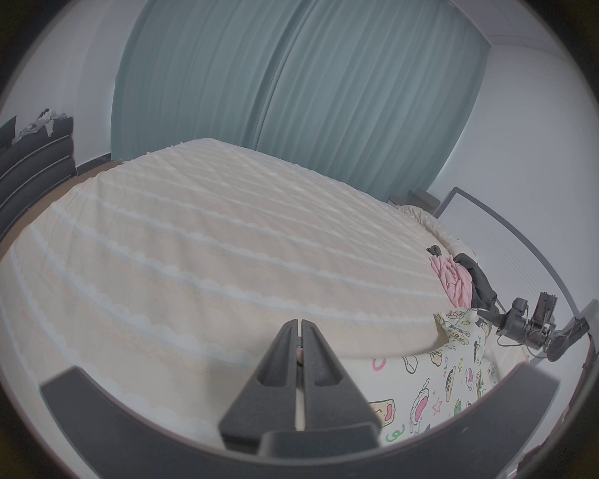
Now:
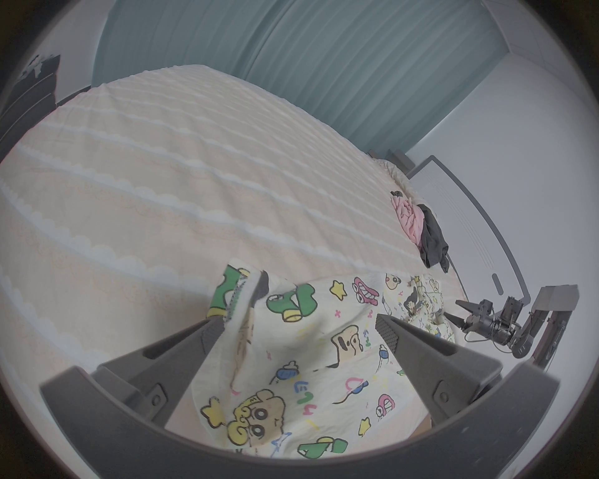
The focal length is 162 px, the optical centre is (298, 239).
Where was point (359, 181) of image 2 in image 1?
[396, 258]
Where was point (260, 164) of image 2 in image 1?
[276, 310]
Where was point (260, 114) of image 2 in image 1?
[272, 201]
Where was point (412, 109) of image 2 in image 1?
[424, 144]
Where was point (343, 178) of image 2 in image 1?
[379, 267]
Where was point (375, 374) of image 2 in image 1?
out of view
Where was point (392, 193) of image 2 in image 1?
[429, 250]
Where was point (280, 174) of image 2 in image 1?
[304, 317]
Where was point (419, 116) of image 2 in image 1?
[433, 149]
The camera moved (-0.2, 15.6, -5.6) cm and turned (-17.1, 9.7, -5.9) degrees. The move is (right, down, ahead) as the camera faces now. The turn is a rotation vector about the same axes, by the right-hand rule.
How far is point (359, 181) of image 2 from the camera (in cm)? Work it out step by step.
In image 1: (396, 258)
Lens distortion: too large to triangulate
Depth by eye ≈ 54.9 cm
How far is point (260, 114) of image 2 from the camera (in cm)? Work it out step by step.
In image 1: (272, 201)
Lens distortion: too large to triangulate
Depth by eye ≈ 42.1 cm
